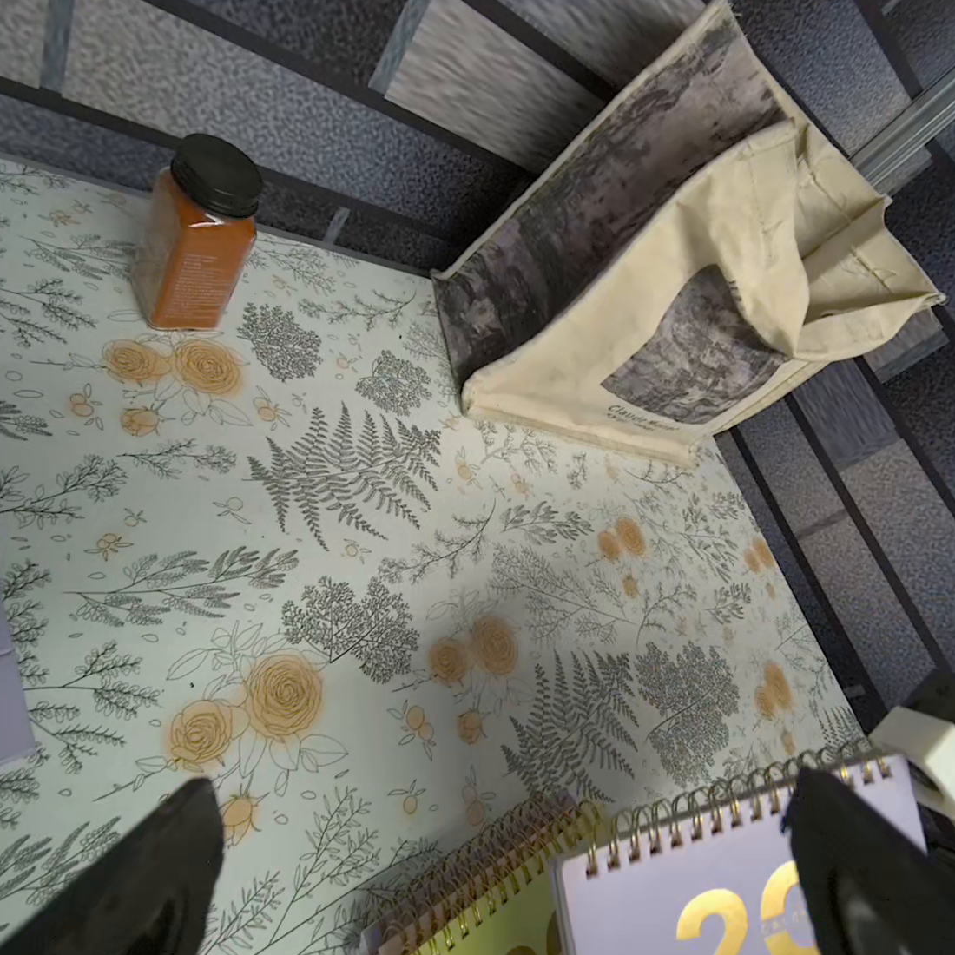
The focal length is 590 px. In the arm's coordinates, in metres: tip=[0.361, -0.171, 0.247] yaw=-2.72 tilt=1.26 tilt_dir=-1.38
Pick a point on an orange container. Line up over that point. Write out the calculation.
Orange container: at (200, 219)
Spot straight below the gripper: (167, 928)
Offset right in the picture ≈ -0.101 m, after correcting for the viewing angle (in raw pixels, the point is right of the landing spot)
Offset up in the picture ≈ 0.272 m
Picture right, in the arm's axes = (cos(yaw), sin(yaw)) = (cos(-2.72), sin(-2.72)) = (-0.912, -0.409)
Picture up, in the arm's axes = (-sin(yaw), cos(yaw)) = (0.409, -0.912)
Move = offset right * picture right + offset up * picture up = -0.101 * (-0.912, -0.409) + 0.272 * (0.409, -0.912) = (0.203, -0.207) m
New position = tip + move = (0.361, -0.171) + (0.203, -0.207) = (0.564, -0.378) m
Distance to move = sqrt(0.203^2 + (-0.207)^2) = 0.290 m
Lined up already (within 0.02 m)? 0.290 >= 0.02, so no
